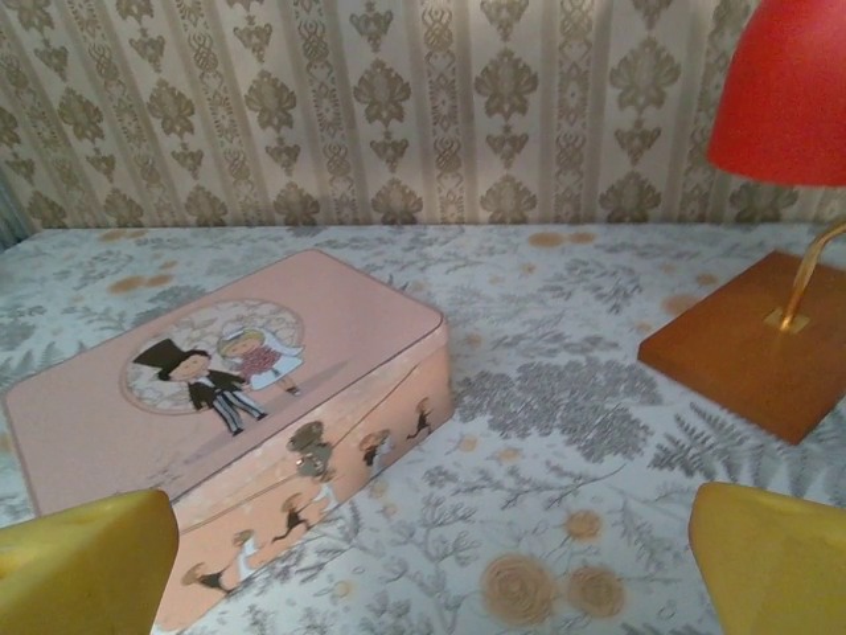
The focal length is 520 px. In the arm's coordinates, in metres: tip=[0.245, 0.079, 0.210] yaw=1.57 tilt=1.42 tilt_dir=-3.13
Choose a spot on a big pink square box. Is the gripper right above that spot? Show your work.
Big pink square box: at (257, 404)
Where the gripper would land: below the picture
Gap right in the picture ≈ -0.111 m
Gap up in the picture ≈ 0.160 m
Picture right, in the arm's axes = (cos(yaw), sin(yaw)) = (cos(1.57), sin(1.57)) = (0.001, 1.000)
Picture up, in the arm's axes = (-sin(yaw), cos(yaw)) = (-1.000, 0.001)
Move = gap right × picture right + gap up × picture up = -0.111 × (0.001, 1.000) + 0.160 × (-1.000, 0.001) = (-0.160, -0.111) m
Target = tip + move = (0.245, 0.079) + (-0.160, -0.111) = (0.085, -0.032) m
Length of the move = √((-0.160)² + (-0.111)²) = 0.195 m
Lined up (within 0.02 m)? 0.195 ≥ 0.02, so no
